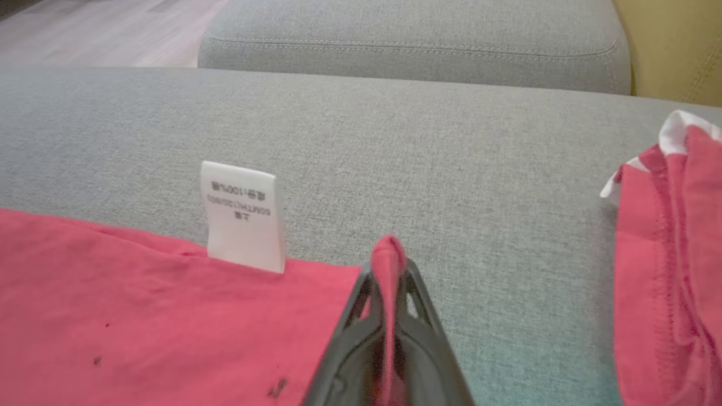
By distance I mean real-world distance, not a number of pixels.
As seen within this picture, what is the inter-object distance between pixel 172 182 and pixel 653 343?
0.781ft

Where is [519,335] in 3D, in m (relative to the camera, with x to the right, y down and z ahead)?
(0.061, 0.051, 0.145)

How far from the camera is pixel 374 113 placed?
0.268m

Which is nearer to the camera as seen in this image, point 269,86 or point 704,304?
point 704,304

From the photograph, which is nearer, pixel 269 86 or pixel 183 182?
pixel 183 182

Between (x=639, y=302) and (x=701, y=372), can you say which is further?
(x=639, y=302)

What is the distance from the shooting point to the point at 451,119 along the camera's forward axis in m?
0.257

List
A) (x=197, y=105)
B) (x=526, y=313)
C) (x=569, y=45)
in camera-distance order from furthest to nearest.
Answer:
(x=569, y=45)
(x=197, y=105)
(x=526, y=313)

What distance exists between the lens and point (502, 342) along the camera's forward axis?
0.144 m

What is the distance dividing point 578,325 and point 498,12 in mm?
414

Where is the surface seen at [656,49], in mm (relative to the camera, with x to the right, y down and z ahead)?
(320, -166, 394)

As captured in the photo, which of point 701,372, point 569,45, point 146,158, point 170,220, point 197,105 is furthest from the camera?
point 569,45

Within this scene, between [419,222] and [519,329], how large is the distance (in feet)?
0.218

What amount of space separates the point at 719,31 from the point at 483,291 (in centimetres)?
37.0

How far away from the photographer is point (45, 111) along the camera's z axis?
1.044 feet

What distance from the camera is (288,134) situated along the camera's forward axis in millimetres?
255

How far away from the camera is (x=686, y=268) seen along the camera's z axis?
116 millimetres

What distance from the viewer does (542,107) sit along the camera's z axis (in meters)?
0.260

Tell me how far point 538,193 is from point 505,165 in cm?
2.7

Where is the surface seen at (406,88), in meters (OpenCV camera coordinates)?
(0.036, -0.089, 0.299)

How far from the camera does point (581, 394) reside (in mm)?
128

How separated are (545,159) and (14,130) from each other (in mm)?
380

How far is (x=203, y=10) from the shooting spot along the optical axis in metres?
1.598
